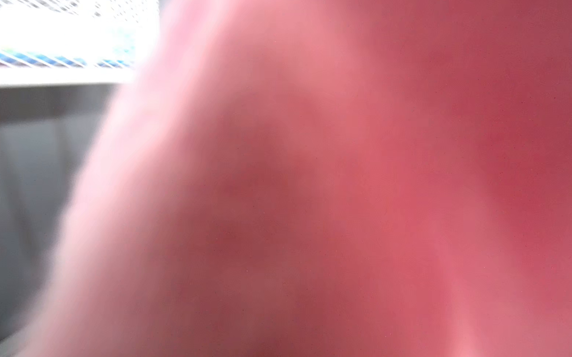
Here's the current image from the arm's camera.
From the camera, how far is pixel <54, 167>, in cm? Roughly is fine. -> 28
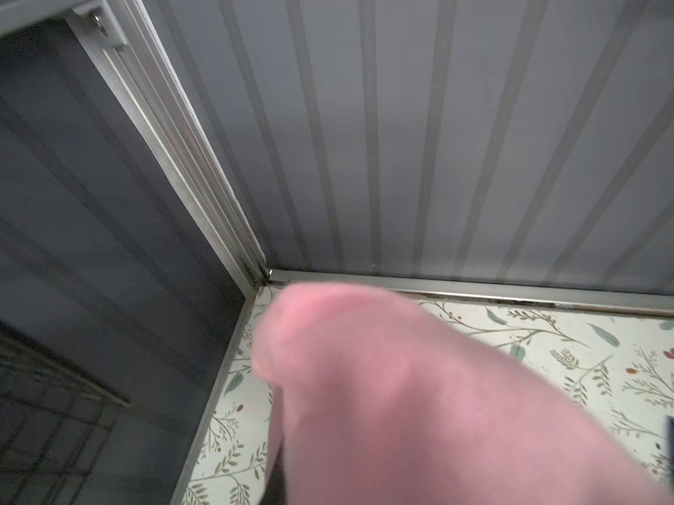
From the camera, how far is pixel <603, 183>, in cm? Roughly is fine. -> 30
